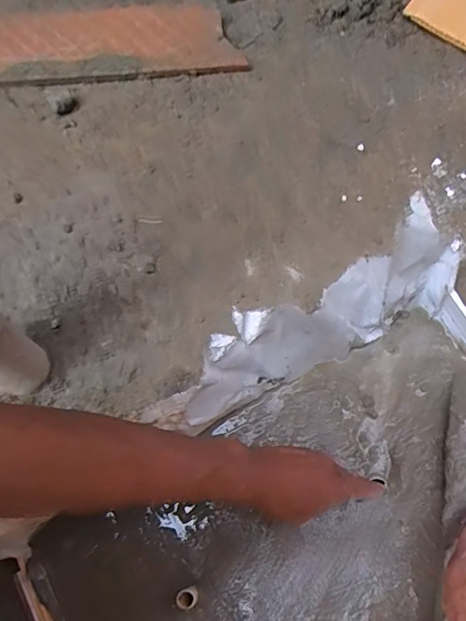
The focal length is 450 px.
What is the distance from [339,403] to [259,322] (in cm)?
15.4

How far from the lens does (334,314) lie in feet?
1.445

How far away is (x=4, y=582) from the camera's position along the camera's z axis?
46.0 cm

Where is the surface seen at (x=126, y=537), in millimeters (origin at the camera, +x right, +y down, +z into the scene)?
(-110, 241, 452)

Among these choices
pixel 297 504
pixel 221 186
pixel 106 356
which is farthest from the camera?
pixel 221 186

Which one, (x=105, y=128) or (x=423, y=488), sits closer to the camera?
(x=423, y=488)

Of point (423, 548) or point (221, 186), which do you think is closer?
point (423, 548)

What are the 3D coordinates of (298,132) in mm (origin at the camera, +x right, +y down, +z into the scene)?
(91, -220, 631)

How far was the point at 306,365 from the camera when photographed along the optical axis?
0.504 metres

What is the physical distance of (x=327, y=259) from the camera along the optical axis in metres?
0.565

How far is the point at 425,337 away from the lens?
0.513 meters

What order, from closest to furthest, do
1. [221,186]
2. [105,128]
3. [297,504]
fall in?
[297,504] → [221,186] → [105,128]

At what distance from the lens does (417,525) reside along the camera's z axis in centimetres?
42.5

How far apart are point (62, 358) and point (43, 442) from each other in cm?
29.0

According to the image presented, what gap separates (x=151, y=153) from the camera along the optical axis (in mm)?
651

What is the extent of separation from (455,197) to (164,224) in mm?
367

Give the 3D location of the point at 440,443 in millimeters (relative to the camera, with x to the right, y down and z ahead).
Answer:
(228, 146, 450)

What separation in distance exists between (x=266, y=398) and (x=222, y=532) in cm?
15.3

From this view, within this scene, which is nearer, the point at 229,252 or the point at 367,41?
the point at 229,252

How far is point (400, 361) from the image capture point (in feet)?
1.658

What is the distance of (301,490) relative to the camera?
35.0 cm

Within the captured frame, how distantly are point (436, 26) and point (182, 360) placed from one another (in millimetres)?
570
